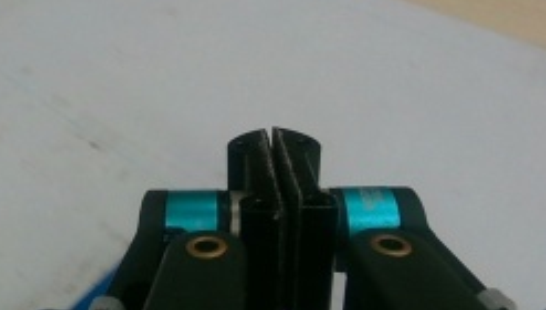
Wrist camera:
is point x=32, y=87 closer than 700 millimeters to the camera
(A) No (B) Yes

(B) Yes

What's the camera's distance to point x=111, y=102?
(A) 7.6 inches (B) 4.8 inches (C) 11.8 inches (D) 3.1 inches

(C) 11.8 inches

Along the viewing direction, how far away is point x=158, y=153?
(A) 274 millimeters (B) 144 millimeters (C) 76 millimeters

(A) 274 millimeters

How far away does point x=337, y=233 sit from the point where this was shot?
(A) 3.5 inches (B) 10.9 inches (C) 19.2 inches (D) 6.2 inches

(A) 3.5 inches

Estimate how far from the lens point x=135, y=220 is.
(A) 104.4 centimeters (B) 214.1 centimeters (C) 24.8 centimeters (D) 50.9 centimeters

(C) 24.8 centimeters

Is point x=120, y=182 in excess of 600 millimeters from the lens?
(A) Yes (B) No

(B) No

